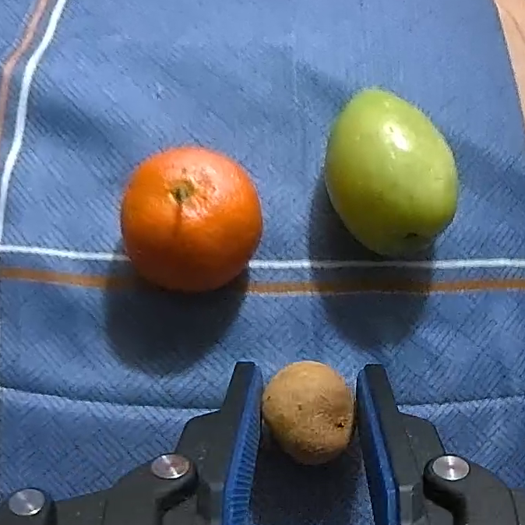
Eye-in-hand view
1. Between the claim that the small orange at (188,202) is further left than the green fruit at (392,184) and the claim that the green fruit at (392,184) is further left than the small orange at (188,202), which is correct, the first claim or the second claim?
the first claim
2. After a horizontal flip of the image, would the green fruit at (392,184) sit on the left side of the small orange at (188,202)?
yes
